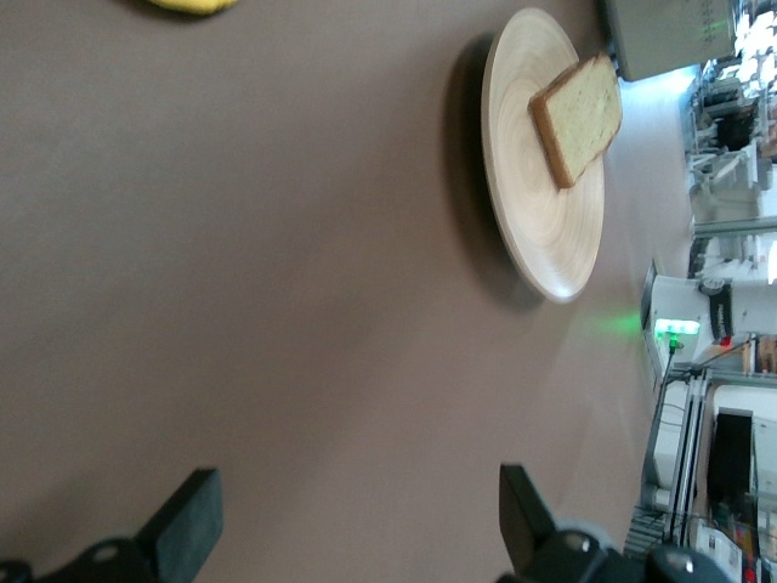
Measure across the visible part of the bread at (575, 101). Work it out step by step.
True span ≈ 11.5 cm
Edges: (565, 70), (595, 157)
Span in the image = √((595 - 565)² + (157 - 70)²) = 92 px
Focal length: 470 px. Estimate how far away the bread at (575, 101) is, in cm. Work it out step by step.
Distance from the camera = focal length · true span / span in the image = 470 · 11.5 / 92 = 58.8 cm
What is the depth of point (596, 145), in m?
0.592
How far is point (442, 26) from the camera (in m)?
0.416
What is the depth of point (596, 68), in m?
0.567
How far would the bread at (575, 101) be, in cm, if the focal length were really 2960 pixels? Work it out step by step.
Distance from the camera = focal length · true span / span in the image = 2960 · 11.5 / 92 = 370.0 cm
